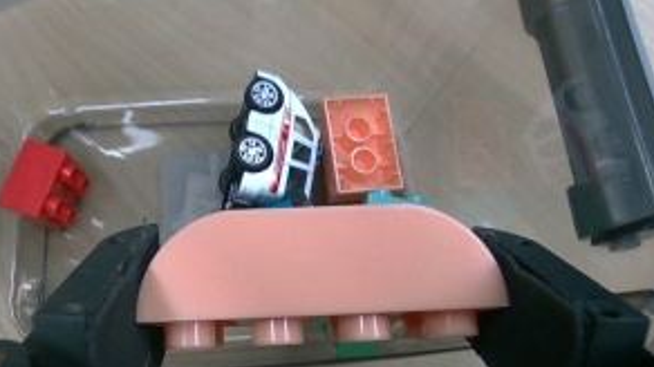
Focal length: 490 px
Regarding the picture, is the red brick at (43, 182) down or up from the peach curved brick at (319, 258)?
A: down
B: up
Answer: B: up
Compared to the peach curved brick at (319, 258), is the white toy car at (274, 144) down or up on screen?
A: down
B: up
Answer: B: up
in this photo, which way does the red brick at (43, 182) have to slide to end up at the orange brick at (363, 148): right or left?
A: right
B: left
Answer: A: right
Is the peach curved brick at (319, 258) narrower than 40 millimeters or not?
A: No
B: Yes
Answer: B: Yes
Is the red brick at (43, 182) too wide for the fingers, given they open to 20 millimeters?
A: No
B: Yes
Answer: B: Yes
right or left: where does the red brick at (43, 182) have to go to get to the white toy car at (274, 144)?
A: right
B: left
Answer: A: right
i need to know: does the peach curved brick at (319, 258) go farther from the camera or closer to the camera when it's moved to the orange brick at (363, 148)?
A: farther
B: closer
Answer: A: farther
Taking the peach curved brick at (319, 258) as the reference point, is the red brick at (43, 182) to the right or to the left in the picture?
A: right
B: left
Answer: B: left
